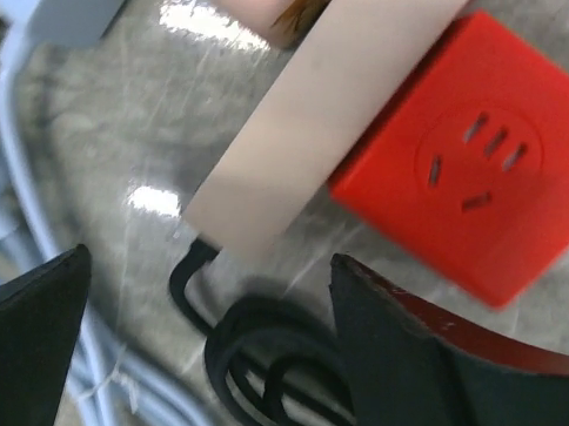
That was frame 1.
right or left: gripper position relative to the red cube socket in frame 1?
Left.
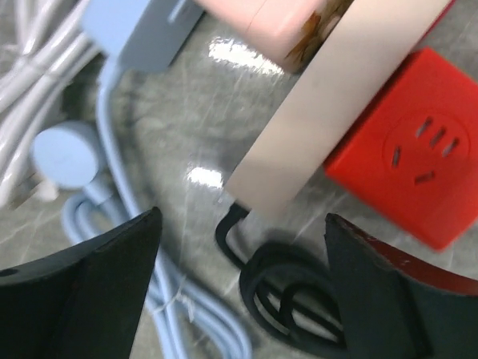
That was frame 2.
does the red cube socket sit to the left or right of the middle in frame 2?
Right.
